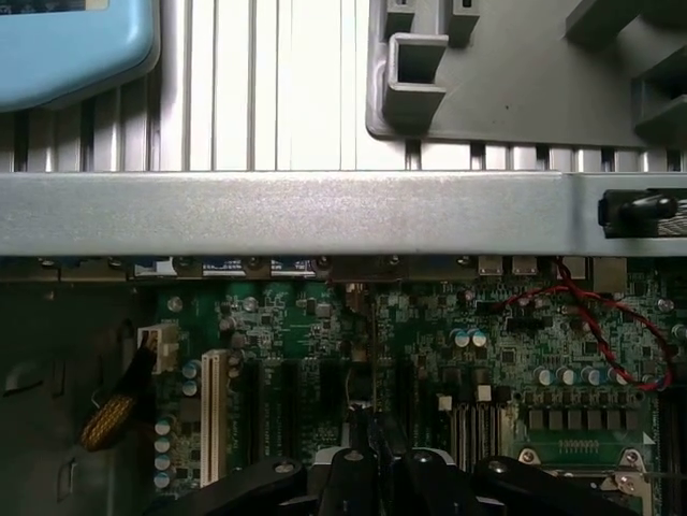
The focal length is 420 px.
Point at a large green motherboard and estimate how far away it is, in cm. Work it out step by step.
Location: (478, 384)
Edge pixels: (157, 389), (614, 375)
Size in the image = √((614 - 157)² + (389 - 375)²) = 457 px
Real size ≈ 25.0 cm
Depth = focal length × real size / size in the image = 420 × 25.0 / 457 = 23.0 cm
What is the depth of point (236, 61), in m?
0.257
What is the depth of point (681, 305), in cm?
23.2
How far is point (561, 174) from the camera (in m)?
0.082
